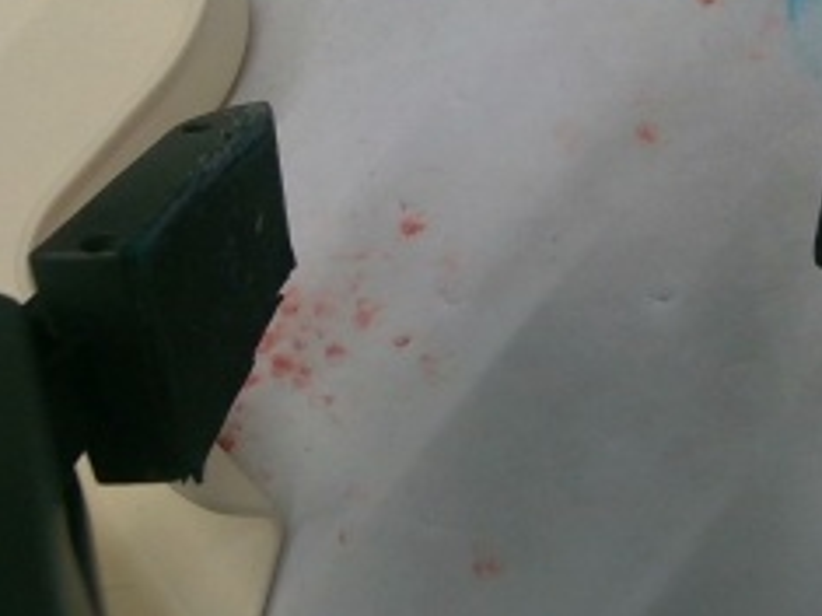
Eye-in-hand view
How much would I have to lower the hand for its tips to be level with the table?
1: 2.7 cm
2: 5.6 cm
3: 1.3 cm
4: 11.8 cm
1
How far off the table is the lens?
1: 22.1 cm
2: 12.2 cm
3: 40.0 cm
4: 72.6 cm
2
